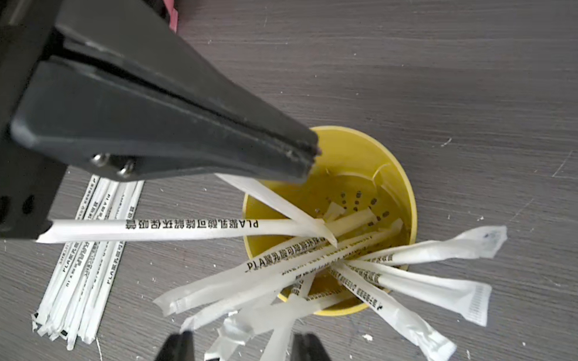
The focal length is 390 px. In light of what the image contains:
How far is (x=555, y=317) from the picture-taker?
1.179 feet

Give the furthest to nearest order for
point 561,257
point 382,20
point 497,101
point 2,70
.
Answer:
point 382,20 → point 497,101 → point 561,257 → point 2,70

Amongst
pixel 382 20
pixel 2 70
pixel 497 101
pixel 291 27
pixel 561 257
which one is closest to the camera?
pixel 2 70

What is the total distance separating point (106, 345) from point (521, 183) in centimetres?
46.7

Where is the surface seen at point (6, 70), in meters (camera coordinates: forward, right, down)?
(0.093, -0.074, -0.027)

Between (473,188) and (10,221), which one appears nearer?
(10,221)

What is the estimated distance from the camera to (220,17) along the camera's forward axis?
1.705 feet

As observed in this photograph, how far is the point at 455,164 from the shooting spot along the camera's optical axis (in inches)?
15.81

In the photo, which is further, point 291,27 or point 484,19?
point 291,27

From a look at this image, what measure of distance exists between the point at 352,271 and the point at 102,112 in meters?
0.211

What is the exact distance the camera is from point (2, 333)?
0.516 meters

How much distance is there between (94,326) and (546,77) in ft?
1.792

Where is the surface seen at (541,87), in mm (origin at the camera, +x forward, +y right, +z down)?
(393, 237, -85)

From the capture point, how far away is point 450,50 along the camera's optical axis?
425mm

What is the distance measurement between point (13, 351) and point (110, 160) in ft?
1.771

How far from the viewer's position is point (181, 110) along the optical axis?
0.105m

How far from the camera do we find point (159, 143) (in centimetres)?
10.3

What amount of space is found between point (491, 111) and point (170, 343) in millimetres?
395

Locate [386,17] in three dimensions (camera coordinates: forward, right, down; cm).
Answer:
(45.2, 11.0, -17.8)

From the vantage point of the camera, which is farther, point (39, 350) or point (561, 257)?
point (39, 350)

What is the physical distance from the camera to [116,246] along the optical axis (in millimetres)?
488

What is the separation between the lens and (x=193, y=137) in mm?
105

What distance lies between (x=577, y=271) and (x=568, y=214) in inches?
1.67
